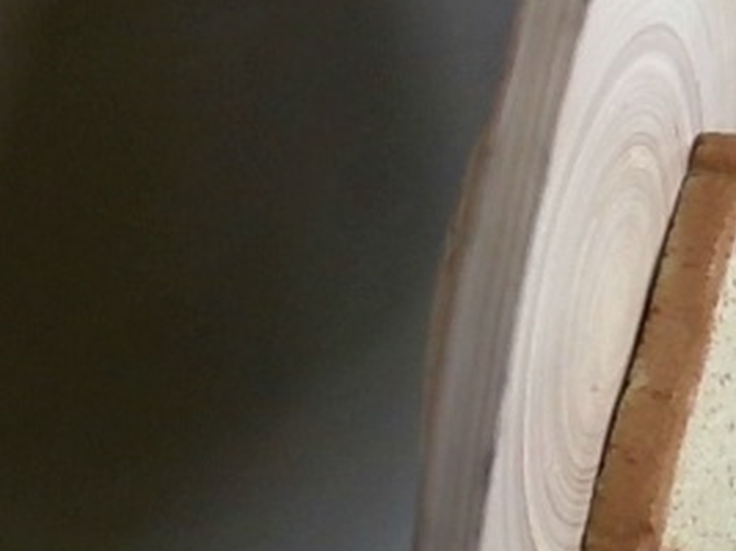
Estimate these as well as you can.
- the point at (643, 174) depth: 203 mm
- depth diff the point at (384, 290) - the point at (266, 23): 70 mm
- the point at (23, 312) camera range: 181 mm
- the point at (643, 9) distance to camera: 187 mm
